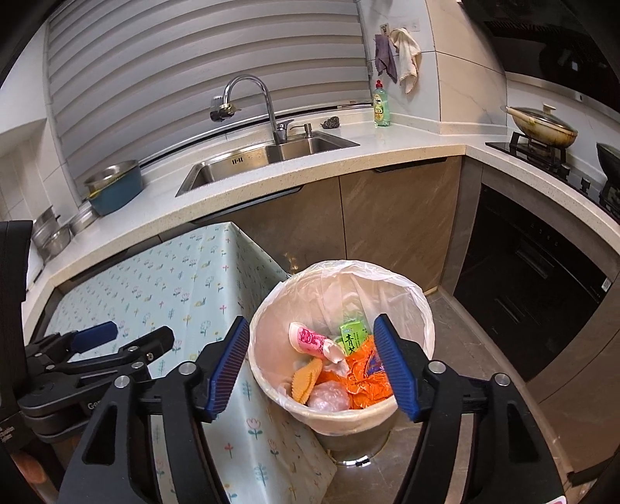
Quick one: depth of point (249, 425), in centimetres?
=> 19.4 centimetres, roughly.
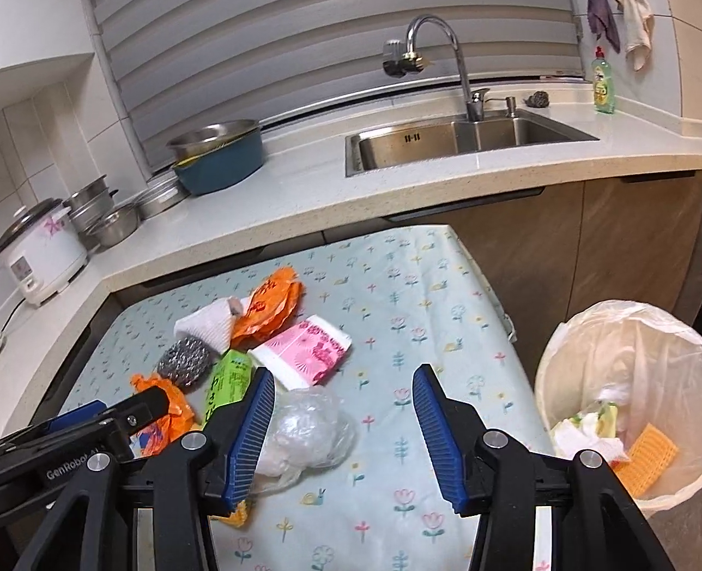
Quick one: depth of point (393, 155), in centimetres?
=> 93.7 centimetres, roughly.
